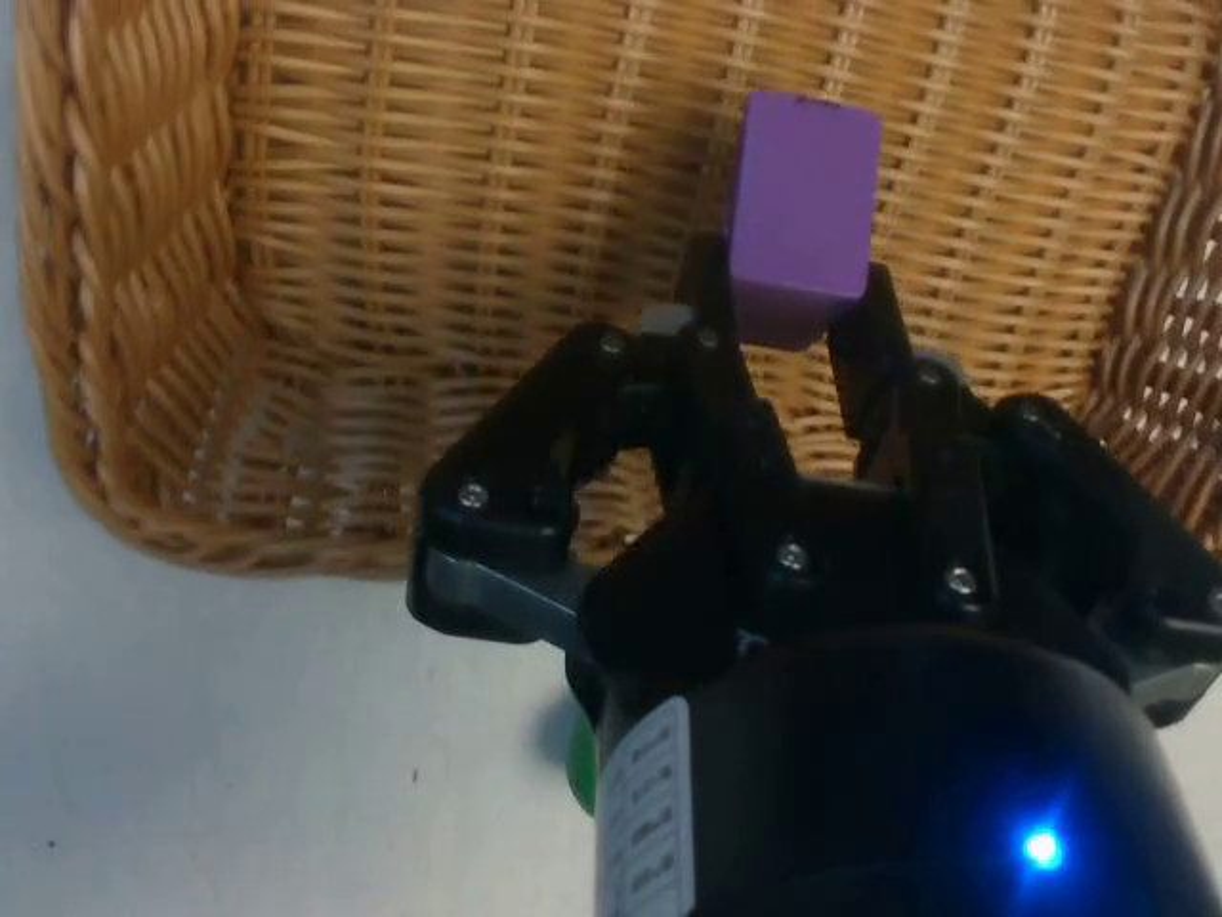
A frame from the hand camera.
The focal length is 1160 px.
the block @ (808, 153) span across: 1.0 inches
